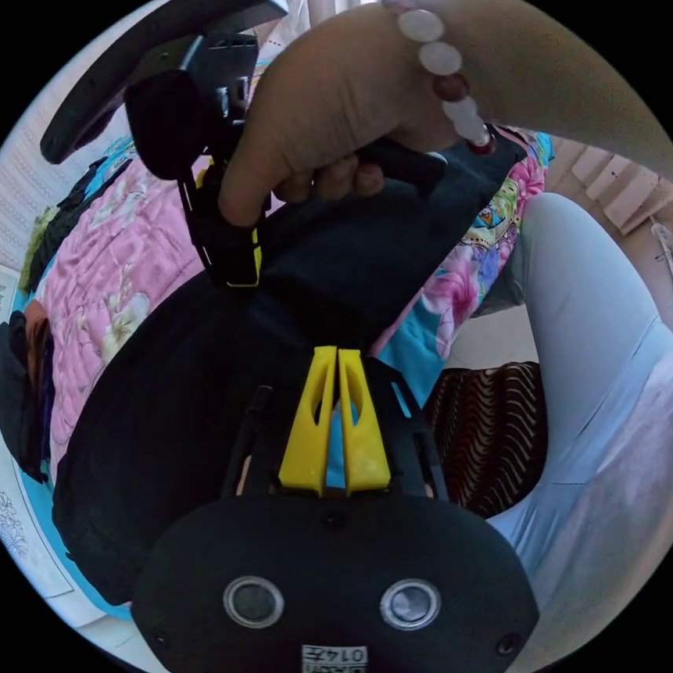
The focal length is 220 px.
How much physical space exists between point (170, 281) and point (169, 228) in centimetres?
11.4

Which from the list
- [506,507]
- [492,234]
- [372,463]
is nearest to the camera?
[372,463]

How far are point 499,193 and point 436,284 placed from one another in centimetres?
28.4

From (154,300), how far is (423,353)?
1.175 ft

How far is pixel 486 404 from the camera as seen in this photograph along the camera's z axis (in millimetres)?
333

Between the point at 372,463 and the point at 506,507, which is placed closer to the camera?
the point at 372,463

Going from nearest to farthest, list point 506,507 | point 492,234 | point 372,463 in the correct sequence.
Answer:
point 372,463 < point 506,507 < point 492,234

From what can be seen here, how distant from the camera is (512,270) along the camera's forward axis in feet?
1.269

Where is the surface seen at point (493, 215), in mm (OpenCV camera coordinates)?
(267, -211, 287)

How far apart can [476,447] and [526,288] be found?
324 millimetres

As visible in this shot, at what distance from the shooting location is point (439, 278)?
25.6 centimetres

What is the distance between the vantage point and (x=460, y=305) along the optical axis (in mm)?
273

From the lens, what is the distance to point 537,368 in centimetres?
27.7

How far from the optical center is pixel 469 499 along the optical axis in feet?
0.938

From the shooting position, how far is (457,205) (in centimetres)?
23.4

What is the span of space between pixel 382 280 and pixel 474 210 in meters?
0.196

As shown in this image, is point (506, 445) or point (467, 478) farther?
point (467, 478)

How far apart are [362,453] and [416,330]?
0.203 metres

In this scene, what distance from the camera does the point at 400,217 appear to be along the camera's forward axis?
226 millimetres

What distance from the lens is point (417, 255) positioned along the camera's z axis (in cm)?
21.8

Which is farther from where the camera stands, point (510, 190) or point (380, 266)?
point (510, 190)

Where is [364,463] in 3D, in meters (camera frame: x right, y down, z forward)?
(0.009, 0.041, 0.064)

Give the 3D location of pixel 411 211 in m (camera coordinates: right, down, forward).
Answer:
(0.088, -0.148, 0.228)
